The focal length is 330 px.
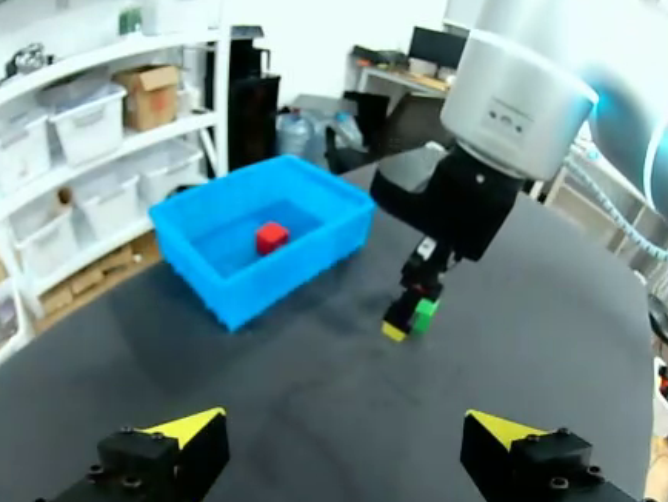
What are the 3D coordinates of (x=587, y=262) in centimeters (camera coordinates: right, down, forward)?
(53.3, 0.4, 53.5)

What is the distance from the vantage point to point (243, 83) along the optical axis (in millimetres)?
1485

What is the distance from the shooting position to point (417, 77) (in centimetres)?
242.2

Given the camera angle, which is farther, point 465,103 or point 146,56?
point 146,56

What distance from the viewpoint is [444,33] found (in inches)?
94.05

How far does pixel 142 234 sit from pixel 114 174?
14.87 inches

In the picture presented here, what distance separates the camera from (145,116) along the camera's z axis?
108.7 centimetres

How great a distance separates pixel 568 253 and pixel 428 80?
2393 mm

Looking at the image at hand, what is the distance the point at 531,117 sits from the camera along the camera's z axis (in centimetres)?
15.6

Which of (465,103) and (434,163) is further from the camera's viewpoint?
(434,163)

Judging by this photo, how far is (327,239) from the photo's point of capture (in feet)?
1.160

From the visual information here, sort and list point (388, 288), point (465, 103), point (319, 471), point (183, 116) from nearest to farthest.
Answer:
point (465, 103) → point (319, 471) → point (388, 288) → point (183, 116)

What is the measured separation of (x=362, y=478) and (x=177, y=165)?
4.822 ft

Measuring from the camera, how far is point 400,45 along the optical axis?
8.528 ft

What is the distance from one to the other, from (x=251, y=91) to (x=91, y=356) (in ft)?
5.308

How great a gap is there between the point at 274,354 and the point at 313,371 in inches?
1.57

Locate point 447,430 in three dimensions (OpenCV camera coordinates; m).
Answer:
(0.103, 0.161, 0.250)

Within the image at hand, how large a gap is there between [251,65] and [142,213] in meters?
0.979

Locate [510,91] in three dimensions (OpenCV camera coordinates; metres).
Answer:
(0.101, -0.098, 0.155)

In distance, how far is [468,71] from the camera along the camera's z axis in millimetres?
174

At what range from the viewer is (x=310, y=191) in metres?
0.462

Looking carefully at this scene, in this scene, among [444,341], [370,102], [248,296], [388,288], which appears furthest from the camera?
[370,102]

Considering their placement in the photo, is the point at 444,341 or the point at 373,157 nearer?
the point at 444,341
